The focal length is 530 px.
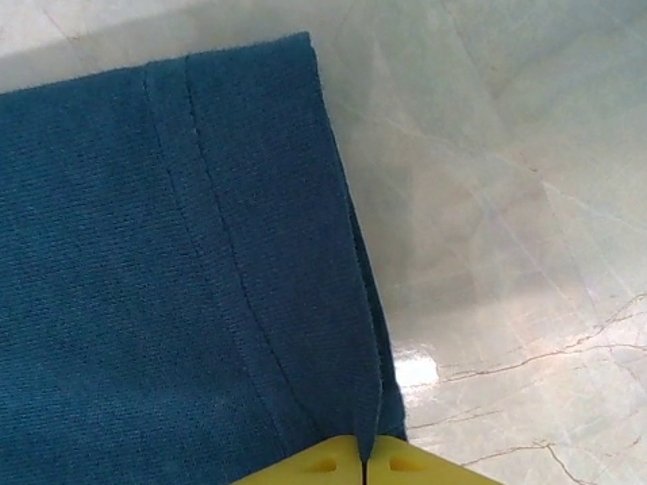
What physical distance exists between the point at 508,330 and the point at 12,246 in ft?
0.323

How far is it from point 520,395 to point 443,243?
0.142 ft

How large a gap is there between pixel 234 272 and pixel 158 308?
0.053ft

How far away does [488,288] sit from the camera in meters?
0.111

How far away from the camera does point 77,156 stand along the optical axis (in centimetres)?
9.1

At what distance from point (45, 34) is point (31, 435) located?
7.5cm

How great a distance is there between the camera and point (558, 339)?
0.379 feet

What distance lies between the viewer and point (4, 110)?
9.1cm

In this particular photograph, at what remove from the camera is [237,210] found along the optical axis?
93 millimetres

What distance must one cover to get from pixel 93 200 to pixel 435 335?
72mm

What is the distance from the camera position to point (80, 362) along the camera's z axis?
10.2 centimetres

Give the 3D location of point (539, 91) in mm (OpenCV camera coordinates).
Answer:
(41, -29, 98)

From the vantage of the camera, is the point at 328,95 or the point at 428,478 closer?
the point at 428,478

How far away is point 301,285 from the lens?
97mm

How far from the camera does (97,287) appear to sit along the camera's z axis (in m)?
0.098

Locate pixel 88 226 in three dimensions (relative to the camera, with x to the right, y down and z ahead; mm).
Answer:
(-41, -3, 94)

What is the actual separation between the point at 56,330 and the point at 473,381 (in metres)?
0.087

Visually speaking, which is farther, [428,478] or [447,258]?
[447,258]

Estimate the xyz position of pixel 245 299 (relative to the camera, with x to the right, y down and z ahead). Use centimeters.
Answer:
(-1.4, 1.0, 9.8)

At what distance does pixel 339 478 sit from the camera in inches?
2.86

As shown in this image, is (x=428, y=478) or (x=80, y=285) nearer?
(x=428, y=478)
